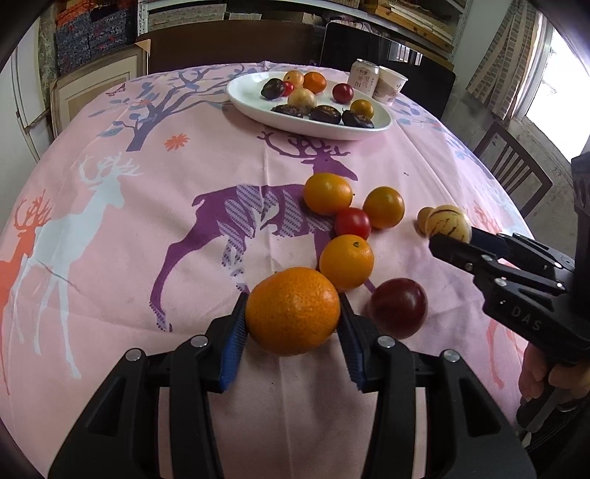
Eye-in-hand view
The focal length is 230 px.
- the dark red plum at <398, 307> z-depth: 12.0cm
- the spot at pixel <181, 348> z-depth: 7.1cm
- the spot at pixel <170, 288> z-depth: 13.5cm
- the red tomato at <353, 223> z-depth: 16.6cm
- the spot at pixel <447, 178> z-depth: 27.8cm
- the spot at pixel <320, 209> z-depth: 17.9cm
